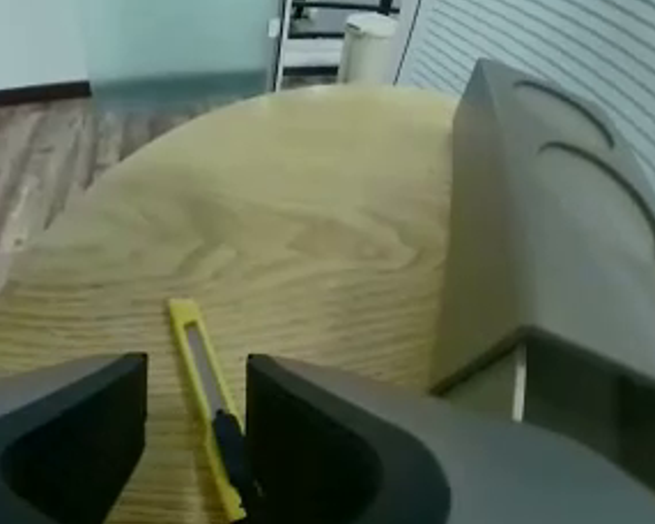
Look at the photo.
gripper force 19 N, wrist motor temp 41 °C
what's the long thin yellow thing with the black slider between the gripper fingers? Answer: a utility knife
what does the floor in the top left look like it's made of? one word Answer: wood
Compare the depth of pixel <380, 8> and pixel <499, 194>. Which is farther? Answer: pixel <380, 8>
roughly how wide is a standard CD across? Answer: about 12 cm
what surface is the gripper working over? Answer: a round table
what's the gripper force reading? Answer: The gripper force is 19 N.
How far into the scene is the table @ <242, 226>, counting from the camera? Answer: about 18.4 cm
